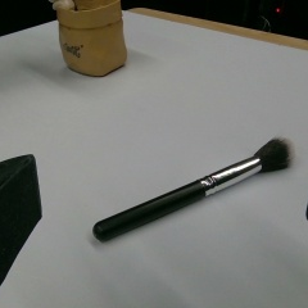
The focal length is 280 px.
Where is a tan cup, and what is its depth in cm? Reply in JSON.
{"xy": [91, 37], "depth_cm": 31.1}
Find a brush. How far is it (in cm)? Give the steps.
Position in the image: (194, 189)
Edge pixels: (92, 229), (288, 149)
Size in pixels = sqrt((288 - 92)^2 + (229 - 149)^2) = 212 px
Physical size: about 14.0 cm
Depth = focal length * physical size / size in pixels = 280 * 14.0 / 212 = 18.5 cm
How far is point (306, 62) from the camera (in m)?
0.336
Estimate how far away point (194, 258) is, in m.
0.156
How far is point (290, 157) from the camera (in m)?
0.213
